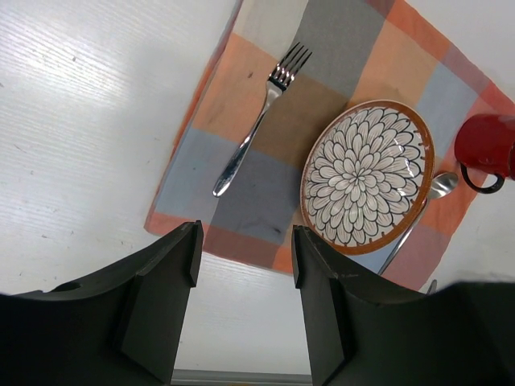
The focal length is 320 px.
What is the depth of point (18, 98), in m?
0.281
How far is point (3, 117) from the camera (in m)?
0.282
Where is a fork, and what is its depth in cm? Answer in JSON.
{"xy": [285, 71], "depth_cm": 34.8}
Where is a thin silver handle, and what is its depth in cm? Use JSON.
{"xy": [415, 221], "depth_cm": 49.5}
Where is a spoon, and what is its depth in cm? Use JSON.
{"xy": [444, 182], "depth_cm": 47.6}
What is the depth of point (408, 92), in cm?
41.8
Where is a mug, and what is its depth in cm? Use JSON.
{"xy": [485, 138], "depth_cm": 43.7}
